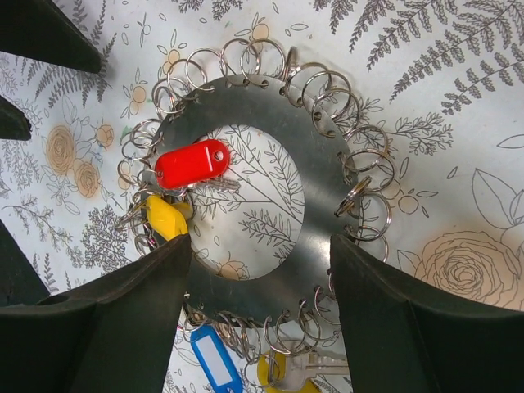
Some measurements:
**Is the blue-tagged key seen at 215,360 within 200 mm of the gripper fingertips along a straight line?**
Yes.

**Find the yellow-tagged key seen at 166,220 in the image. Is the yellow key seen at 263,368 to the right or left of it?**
Right.

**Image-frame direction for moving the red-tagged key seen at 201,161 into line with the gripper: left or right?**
Right.

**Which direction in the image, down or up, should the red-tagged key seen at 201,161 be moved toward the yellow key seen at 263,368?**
Down.

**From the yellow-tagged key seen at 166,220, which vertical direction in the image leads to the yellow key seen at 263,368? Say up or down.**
Down.

